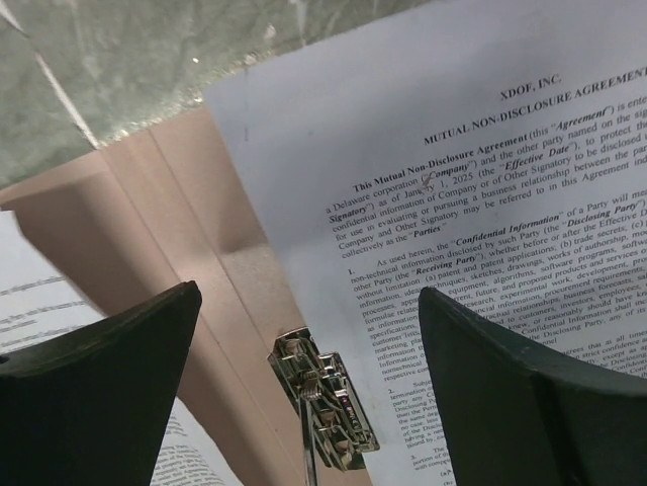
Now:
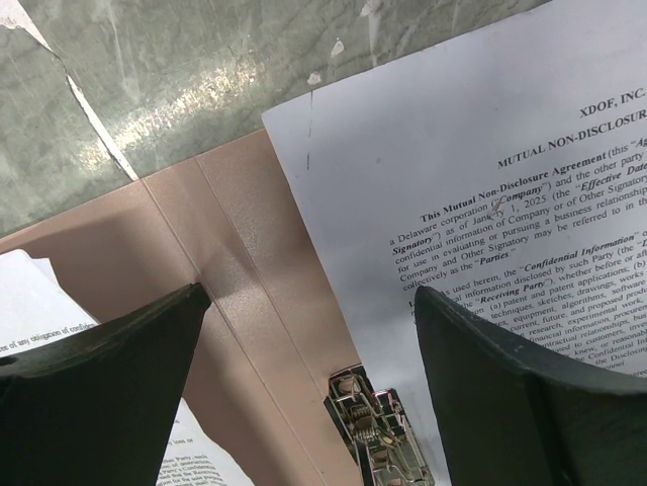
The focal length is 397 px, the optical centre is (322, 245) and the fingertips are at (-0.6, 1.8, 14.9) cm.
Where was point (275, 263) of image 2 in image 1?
[226, 236]
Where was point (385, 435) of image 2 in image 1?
[330, 397]
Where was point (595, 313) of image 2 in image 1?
[526, 289]
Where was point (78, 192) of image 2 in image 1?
[49, 158]
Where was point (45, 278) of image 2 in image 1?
[19, 235]
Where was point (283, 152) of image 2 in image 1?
[223, 126]
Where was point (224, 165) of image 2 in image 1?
[175, 137]
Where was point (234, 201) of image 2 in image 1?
[184, 171]
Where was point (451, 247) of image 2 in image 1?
[385, 218]
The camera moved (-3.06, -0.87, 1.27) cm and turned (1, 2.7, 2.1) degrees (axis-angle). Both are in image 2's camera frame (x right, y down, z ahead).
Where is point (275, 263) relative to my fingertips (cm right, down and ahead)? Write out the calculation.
Same point in image 1: (226, 236)
Lens distortion: small
Corrected for the turn = (226, 236) rotated by (-1, -2.7, -2.1) degrees = (206, 247)
Disparity in x = 206 - 275 = -69 px
Pixels from centre = 206 - 322 = -116 px
Depth = (focal length × move right - pixels from centre × move ahead) / disparity = (397 × (-3.06) - (-116) × 1.27) / (-69) = (-1214.82 - (-147.32)) / (-69) = -1067.5 / (-69) = 15.5 cm
Right of the camera = (x - centre x) × depth / focal length = (275 - 322) × 15.5 / 397 = -1.8 cm
Down from the camera = (y - centre y) × depth / focal length = (263 - 245) × 15.5 / 397 = 0.7 cm
Offset = (right, down, depth) - fingertips = (-1.8, 0.7, 15.5) - (-0.6, 1.8, 14.9) = (-1.2, -1.1, 0.6) cm
If I closed now, would that point be between the fingertips? maybe
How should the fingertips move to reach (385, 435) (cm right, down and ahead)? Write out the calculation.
Same point in image 1: (330, 397)
Lens distortion: small
Corrected for the turn = (330, 397) rotated by (-1, -2.7, -2.1) degrees = (317, 405)
Disparity in x = 317 - 385 = -68 px
Pixels from centre = 317 - 322 = -5 px
Depth = (focal length × move right - pixels from centre × move ahead) / disparity = (397 × (-3.06) - (-5) × 1.27) / (-68) = (-1214.82 - (-6.35)) / (-68) = -1208.47 / (-68) = 17.8 cm
Right of the camera = (x - centre x) × depth / focal length = (385 - 322) × 17.8 / 397 = 2.8 cm
Down from the camera = (y - centre y) × depth / focal length = (435 - 245) × 17.8 / 397 = 8.5 cm
Offset = (right, down, depth) - fingertips = (2.8, 8.5, 17.8) - (-0.6, 1.8, 14.9) = (3.4, 6.7, 2.9) cm
If I closed now, would that point be between the fingertips? no
